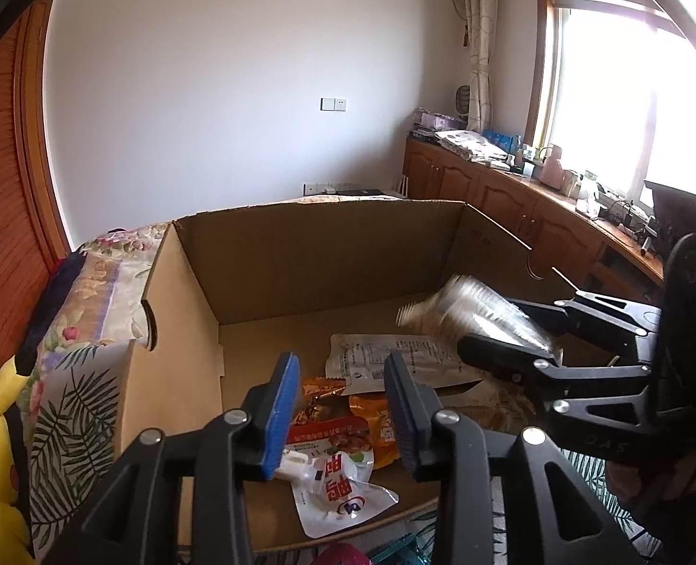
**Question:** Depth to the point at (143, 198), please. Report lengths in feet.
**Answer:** approximately 4.9ft

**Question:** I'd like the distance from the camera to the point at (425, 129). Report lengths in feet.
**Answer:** approximately 5.8ft

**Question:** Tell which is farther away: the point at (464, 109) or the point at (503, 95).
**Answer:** the point at (464, 109)

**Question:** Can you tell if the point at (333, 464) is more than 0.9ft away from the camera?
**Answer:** nope

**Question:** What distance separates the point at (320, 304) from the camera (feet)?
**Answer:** approximately 1.0ft

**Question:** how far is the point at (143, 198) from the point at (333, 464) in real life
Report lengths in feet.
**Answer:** approximately 6.4ft

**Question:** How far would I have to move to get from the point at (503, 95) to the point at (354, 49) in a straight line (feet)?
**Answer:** approximately 3.3ft

